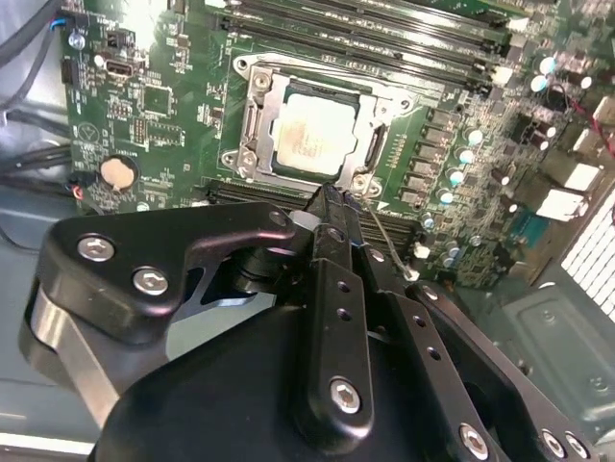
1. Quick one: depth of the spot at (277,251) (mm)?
108 mm
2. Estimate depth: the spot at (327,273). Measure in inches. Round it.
4 in
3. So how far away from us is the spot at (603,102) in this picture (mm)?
203 mm
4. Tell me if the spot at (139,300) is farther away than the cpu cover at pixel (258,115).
no
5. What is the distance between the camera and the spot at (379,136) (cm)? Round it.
22 cm
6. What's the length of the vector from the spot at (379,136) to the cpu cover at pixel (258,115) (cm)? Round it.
7 cm
